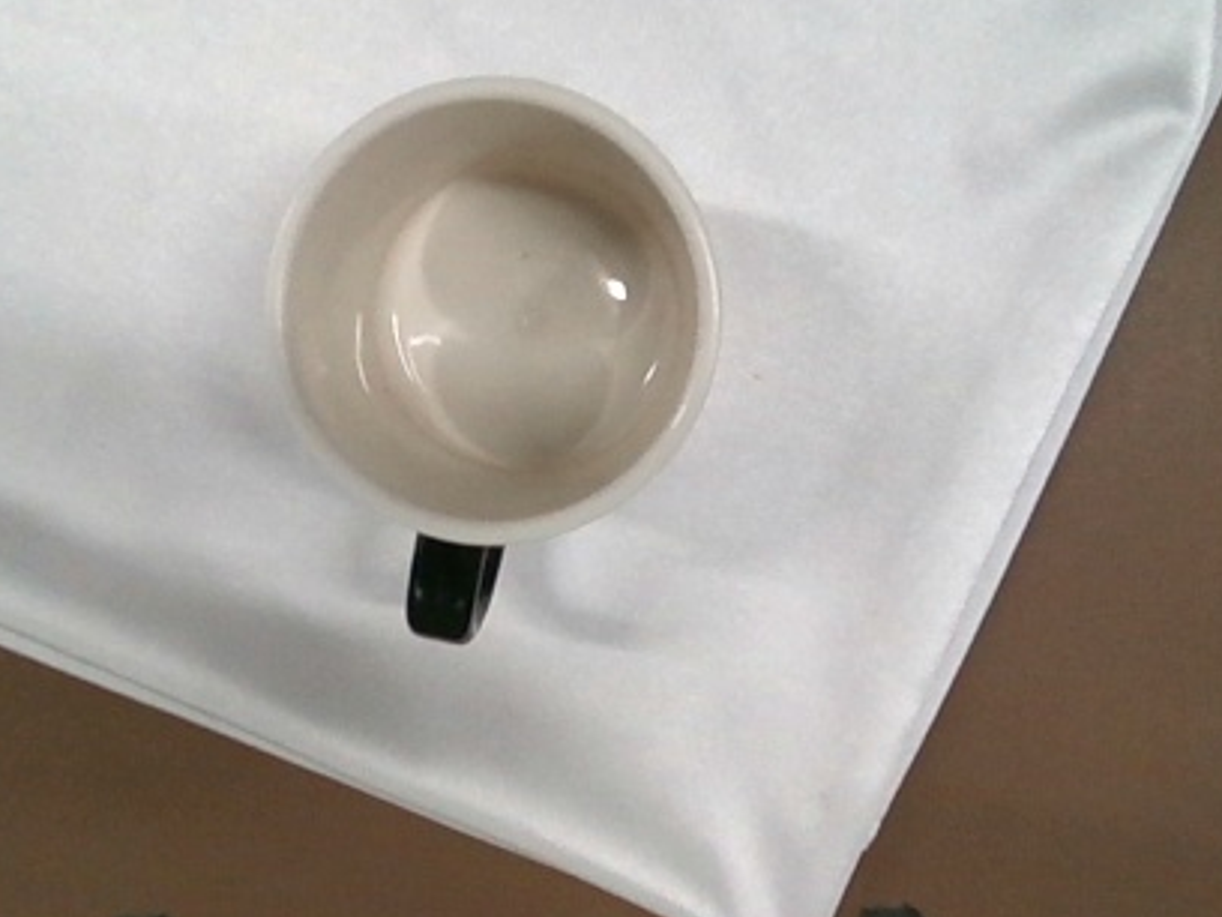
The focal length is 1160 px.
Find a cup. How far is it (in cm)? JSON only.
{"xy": [492, 274], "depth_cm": 32.0}
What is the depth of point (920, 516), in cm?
32.1
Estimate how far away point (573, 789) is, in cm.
33.1
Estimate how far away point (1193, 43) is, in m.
0.292
